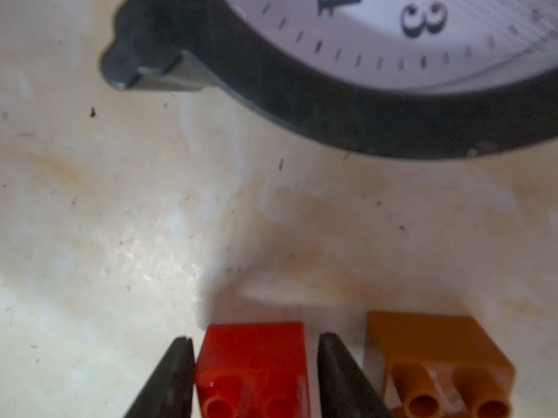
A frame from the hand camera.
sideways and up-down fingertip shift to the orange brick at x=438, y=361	Right by 48 mm and up by 13 mm.
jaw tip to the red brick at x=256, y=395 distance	9 mm.
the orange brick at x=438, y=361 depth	82 mm.
